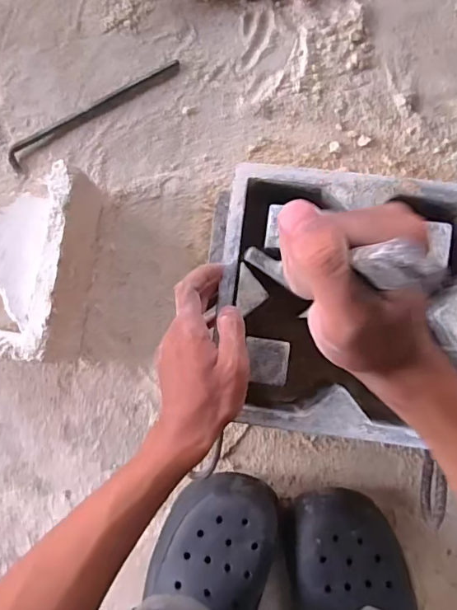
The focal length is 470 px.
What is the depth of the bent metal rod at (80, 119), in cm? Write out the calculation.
Edge pixels: (10, 165), (175, 59)
Actual span ≈ 23.1 cm
Span in the image = √((175 - 10)² + (165 - 59)²) = 196 px
Distance from the camera = focal length · actual span / span in the image = 470 · 23.1 / 196 = 55.4 cm
